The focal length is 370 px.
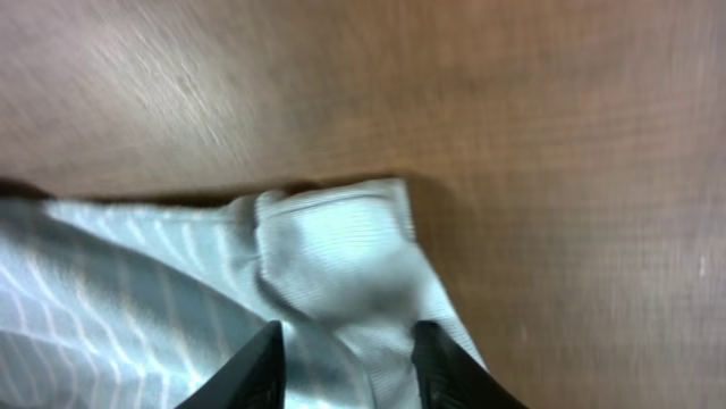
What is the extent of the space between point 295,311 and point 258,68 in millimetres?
60

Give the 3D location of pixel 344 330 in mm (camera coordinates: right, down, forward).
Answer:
(-4, 33, 95)

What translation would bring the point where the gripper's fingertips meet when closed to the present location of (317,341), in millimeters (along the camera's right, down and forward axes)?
(-11, 2, 2)

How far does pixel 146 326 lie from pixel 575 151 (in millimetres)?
120

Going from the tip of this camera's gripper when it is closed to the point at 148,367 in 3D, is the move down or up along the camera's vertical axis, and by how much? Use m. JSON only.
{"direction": "down", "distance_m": 0.018}

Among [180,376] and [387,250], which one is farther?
[180,376]

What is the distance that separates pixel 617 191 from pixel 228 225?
0.283ft

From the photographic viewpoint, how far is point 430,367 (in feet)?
0.26

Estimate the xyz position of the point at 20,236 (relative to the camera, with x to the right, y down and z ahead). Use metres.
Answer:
(-0.099, 0.010, 0.107)

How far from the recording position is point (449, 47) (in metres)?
0.07

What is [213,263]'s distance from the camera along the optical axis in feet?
0.31

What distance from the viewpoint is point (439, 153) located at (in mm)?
79

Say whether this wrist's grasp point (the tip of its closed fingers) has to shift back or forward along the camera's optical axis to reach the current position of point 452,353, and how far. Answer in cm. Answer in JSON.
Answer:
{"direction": "back", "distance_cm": 2.2}

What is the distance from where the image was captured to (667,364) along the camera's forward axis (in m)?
0.09

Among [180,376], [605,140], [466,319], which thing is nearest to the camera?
[605,140]

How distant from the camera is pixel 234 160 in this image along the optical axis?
3.49 inches

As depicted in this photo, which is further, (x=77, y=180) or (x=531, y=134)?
(x=77, y=180)

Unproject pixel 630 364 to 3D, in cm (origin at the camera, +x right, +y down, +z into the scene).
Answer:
(6.7, 4.0, 9.0)

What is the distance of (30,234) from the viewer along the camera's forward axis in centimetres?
10.7

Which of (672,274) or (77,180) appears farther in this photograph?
(77,180)

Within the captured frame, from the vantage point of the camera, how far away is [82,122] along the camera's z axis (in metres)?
0.09

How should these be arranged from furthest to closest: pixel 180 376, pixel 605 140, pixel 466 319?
pixel 180 376
pixel 466 319
pixel 605 140

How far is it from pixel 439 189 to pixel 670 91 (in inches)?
1.79

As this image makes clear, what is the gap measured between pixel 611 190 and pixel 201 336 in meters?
0.11

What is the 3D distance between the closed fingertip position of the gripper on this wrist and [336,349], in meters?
0.007

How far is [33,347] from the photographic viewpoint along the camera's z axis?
0.13 meters
